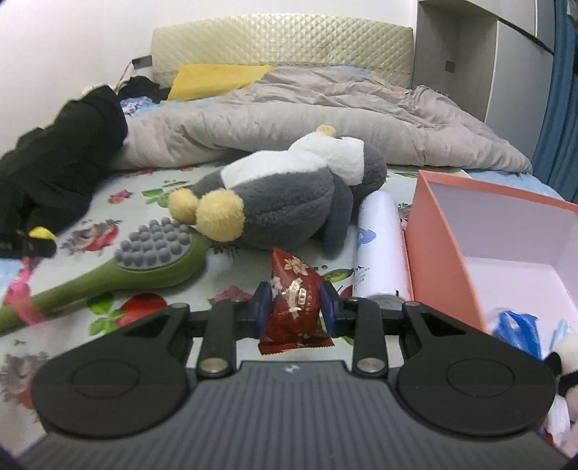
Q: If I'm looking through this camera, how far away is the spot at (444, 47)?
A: 57.5 inches
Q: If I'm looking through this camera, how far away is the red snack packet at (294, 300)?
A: 5.0 inches
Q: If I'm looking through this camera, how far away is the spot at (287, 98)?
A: 30.8 inches
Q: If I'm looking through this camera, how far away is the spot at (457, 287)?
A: 5.9 inches
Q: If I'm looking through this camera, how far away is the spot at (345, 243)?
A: 14.0 inches
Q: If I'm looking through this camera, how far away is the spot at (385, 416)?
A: 1.5 inches
